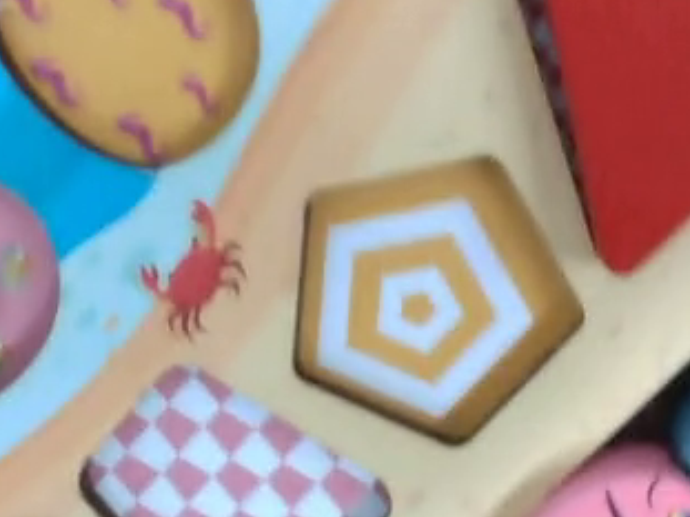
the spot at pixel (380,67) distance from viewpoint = 16.2 centimetres.
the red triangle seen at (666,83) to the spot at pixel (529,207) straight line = 2.1 centimetres.
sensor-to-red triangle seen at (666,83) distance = 15.3 centimetres.
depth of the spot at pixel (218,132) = 16.7 centimetres.
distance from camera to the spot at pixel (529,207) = 16.3 centimetres.
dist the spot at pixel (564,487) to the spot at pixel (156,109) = 6.9 centimetres.
